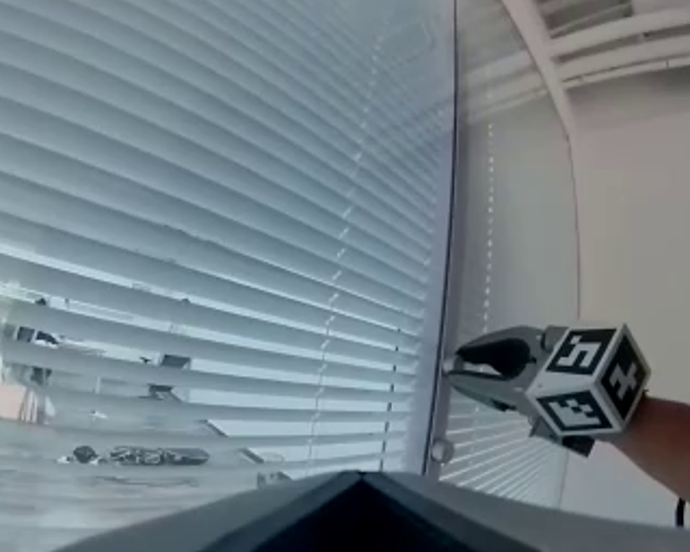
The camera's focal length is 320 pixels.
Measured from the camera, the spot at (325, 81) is 33cm away.
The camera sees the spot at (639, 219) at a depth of 134cm.
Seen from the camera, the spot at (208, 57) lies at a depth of 24cm.
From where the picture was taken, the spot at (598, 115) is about 165cm away.
